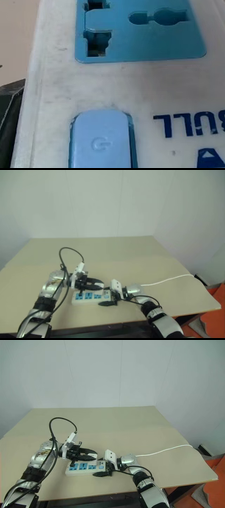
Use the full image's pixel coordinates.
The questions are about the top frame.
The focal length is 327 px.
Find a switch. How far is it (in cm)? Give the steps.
Location: (102, 157)
Edges: (69, 156), (131, 156)
Size in pixels = 131 - 69 = 62 px
True size ≈ 1.2 cm
Distance from the camera = focal length · true size / size in pixels = 327 · 1.2 / 62 = 6.3 cm
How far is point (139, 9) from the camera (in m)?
0.09
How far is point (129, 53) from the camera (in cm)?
8.1
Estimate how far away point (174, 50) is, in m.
0.08
